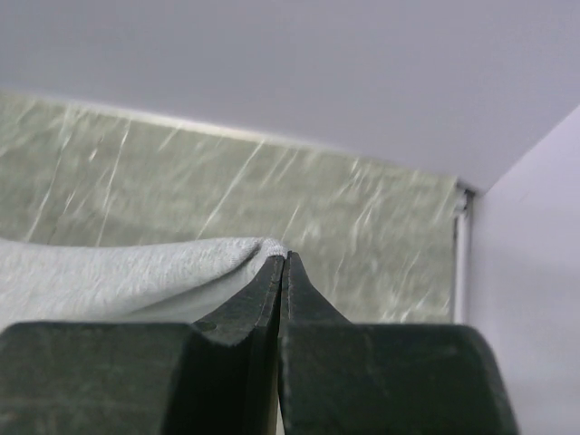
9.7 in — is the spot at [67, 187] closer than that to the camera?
Nope.
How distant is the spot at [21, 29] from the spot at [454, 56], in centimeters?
The distance is about 57.2 cm.
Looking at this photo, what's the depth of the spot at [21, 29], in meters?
Around 0.494 m.
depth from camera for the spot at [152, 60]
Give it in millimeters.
490 mm, roughly.
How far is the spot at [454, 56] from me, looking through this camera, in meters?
Close to 0.371 m.
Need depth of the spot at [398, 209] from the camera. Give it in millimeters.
553 mm.
